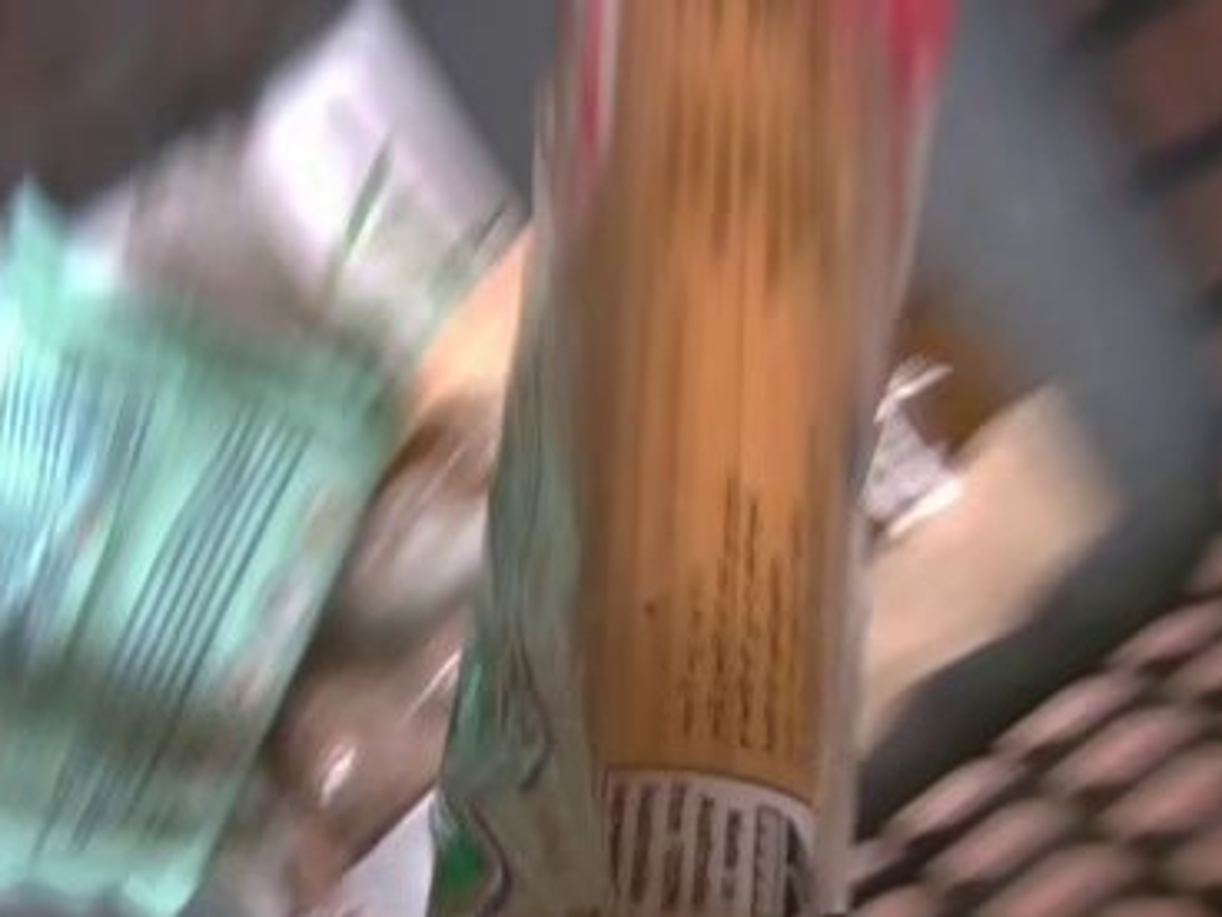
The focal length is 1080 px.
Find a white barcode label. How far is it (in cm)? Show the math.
Pixel: (708, 832)
Edges: (607, 833), (810, 868)
Span in pixels = √((810 - 607)² + (868 - 833)²) = 206 px
Real span ≈ 1.4 cm
Distance = focal length · real span / span in pixels = 1080 · 1.4 / 206 = 7.3 cm
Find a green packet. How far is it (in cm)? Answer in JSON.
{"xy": [21, 759], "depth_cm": 21.9}
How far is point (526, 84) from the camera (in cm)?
24.7
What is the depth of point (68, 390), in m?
0.213
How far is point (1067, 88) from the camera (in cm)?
26.5
